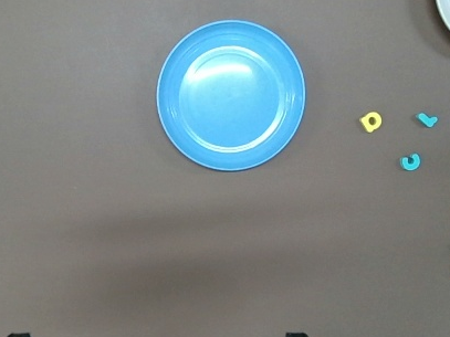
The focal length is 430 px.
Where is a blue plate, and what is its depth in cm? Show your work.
Position in the image: (231, 93)
Edge pixels: (178, 148), (283, 42)
Span in the image = sqrt((283 - 178)**2 + (148 - 42)**2) = 149 px
Actual span ~ 19.6 cm
Distance from the camera = focal length * actual span / span in the image = 430 * 19.6 / 149 = 56.6 cm
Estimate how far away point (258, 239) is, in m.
0.622
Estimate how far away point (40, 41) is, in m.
0.573
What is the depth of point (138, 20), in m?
0.571
